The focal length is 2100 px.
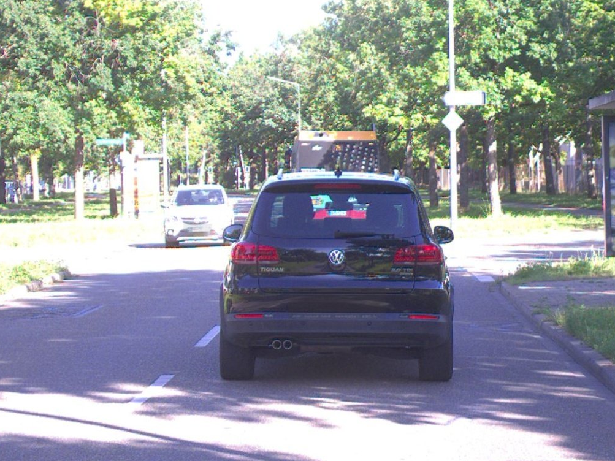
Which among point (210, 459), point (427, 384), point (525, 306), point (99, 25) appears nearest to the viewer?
point (210, 459)

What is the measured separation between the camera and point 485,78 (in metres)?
59.7

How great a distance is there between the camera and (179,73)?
69.2 meters

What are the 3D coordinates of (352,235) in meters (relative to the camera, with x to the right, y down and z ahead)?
(0.33, 0.04, 15.42)

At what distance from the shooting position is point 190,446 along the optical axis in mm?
12459

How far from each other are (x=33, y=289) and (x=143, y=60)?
3631 cm

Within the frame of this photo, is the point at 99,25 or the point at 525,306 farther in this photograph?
the point at 99,25

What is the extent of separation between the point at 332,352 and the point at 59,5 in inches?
1990

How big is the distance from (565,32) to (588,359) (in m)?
41.8

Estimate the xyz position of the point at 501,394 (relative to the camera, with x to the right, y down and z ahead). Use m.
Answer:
(1.45, 1.21, 15.63)

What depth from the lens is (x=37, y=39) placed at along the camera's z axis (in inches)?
2604

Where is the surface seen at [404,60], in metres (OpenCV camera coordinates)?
(3.40, -5.90, 73.32)

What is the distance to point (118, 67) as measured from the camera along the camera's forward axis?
6499 centimetres

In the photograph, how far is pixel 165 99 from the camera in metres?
68.0

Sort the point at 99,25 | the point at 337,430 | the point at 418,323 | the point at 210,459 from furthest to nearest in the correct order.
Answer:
the point at 99,25
the point at 418,323
the point at 337,430
the point at 210,459

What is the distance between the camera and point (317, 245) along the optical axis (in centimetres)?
1541

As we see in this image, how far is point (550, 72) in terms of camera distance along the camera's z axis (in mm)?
61521

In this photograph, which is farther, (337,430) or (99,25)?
(99,25)

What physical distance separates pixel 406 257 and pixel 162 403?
211cm

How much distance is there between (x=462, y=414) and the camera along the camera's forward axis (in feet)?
46.4

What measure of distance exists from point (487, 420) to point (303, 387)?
2572 mm

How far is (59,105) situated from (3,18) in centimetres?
358

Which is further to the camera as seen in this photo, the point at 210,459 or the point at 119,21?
the point at 119,21
